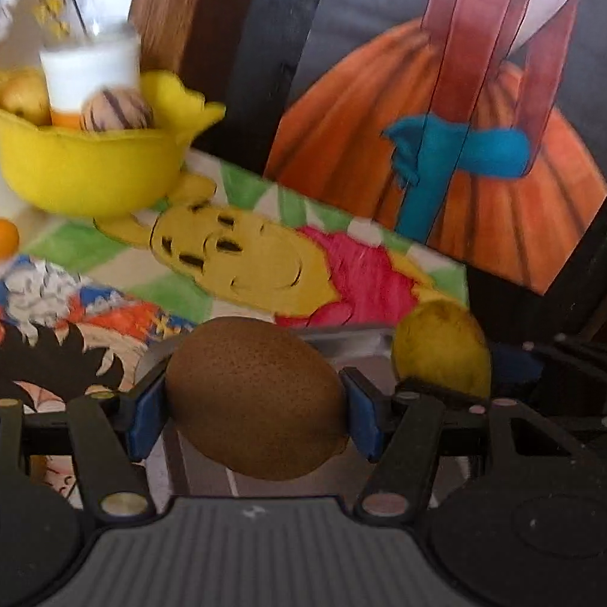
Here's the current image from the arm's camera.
will need to grip the brown kiwi at <256, 399>, how wide is it
Report lengths in centimeters. Number only.
5.8
Figure out whether the brown kiwi at <256, 399> or the yellow bowl at <66, 172> is nearer the camera.
brown kiwi
